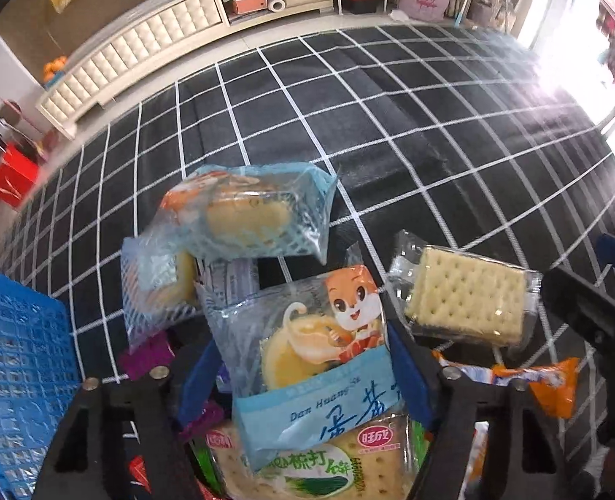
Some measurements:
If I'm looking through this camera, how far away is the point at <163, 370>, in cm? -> around 6.8 cm
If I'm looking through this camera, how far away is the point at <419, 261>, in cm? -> around 13.4 cm
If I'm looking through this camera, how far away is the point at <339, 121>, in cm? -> around 16.8 cm
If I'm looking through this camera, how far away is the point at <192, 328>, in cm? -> around 13.4 cm
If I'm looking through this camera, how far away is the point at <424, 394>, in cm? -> around 6.2 cm
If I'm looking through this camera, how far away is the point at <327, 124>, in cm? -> around 16.8 cm
